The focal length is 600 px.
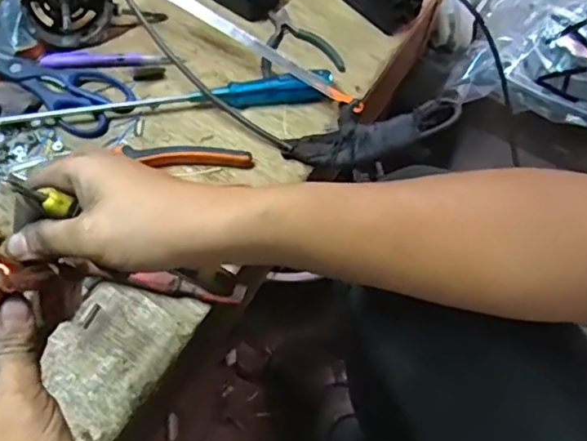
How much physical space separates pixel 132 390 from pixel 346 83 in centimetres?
36.6

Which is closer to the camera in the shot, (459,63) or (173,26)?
(173,26)

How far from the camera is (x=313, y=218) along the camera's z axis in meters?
0.30

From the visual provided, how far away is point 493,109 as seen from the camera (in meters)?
0.83

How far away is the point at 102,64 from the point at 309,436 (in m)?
0.51

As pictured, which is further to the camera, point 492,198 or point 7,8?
point 7,8

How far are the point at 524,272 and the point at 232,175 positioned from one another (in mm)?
309

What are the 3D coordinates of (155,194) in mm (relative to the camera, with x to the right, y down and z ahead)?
(-70, -13, 303)

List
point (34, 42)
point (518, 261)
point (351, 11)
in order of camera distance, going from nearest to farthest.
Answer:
point (518, 261), point (34, 42), point (351, 11)

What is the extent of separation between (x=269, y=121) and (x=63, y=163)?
31.0cm

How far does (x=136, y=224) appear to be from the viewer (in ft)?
0.96

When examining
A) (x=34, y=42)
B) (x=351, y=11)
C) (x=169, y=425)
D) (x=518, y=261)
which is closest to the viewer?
(x=518, y=261)

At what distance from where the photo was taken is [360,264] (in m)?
0.32

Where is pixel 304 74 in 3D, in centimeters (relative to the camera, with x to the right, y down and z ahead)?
(1.1, -14.5, 59.3)

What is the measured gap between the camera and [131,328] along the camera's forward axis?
19.12 inches

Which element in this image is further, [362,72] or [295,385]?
[295,385]

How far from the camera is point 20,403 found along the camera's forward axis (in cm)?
27.4

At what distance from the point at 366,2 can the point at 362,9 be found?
0.067ft

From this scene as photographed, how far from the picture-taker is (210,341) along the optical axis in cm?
82.1

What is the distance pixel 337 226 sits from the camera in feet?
1.01

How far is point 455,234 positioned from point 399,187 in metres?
0.04

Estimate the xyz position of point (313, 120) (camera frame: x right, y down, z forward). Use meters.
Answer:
(0.020, -0.100, 0.600)

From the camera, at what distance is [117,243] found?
29.1 centimetres
